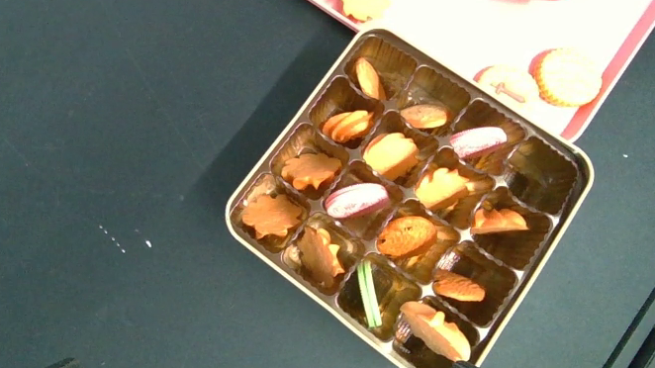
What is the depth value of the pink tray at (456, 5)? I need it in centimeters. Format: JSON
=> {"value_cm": 35.9}
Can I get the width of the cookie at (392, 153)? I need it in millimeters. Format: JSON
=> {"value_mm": 34}
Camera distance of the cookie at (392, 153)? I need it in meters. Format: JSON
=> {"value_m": 0.300}
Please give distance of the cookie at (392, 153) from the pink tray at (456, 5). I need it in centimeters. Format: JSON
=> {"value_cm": 15.5}
